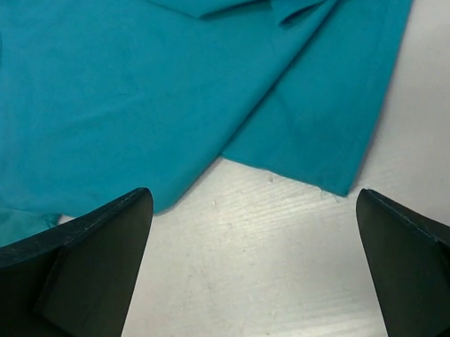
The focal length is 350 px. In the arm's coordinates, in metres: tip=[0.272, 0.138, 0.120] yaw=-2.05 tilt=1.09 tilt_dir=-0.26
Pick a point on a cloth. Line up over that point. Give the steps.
Cloth: pixel (148, 56)
Going straight down, the gripper lands at: (314, 199)
Error right in the image ~ -0.160 m
Error up in the image ~ 0.140 m
Image right, in the arm's axes = (cos(yaw), sin(yaw)) = (cos(-2.05), sin(-2.05)) = (-0.461, -0.887)
Image up, in the arm's axes = (-sin(yaw), cos(yaw)) = (0.887, -0.461)
Move = error right * image right + error up * image up = -0.160 * (-0.461, -0.887) + 0.140 * (0.887, -0.461) = (0.198, 0.077) m
New position = tip + move = (0.272, 0.138) + (0.198, 0.077) = (0.470, 0.215) m
Length of the move = sqrt(0.198**2 + 0.077**2) = 0.212 m
Already lined up (within 0.02 m)? 0.212 >= 0.02, so no
